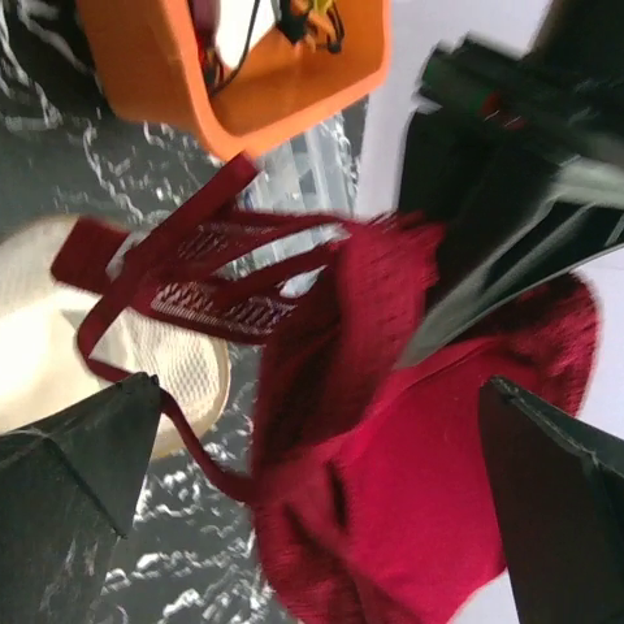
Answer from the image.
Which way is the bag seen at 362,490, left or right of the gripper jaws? right
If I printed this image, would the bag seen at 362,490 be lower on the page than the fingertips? yes
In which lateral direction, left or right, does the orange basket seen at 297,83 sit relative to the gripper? left
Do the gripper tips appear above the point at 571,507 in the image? yes
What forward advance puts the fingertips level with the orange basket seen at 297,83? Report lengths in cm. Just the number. 42.5
